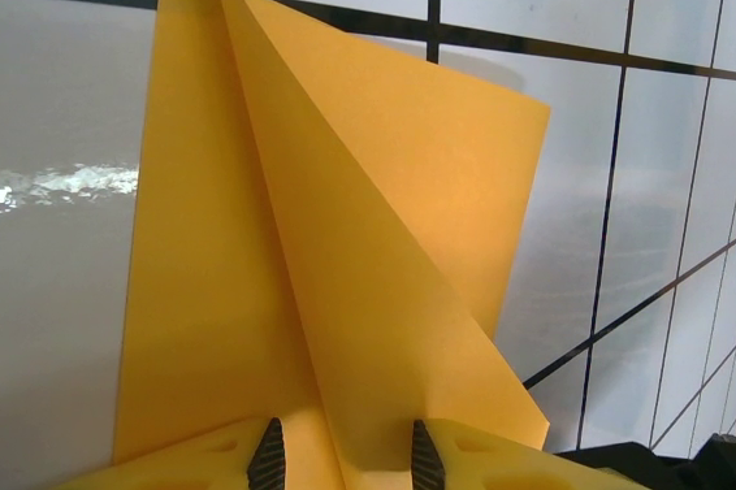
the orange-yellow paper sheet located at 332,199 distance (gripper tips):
4.5 cm
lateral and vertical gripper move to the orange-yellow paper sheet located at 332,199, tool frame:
left by 0.3 cm, up by 4.4 cm
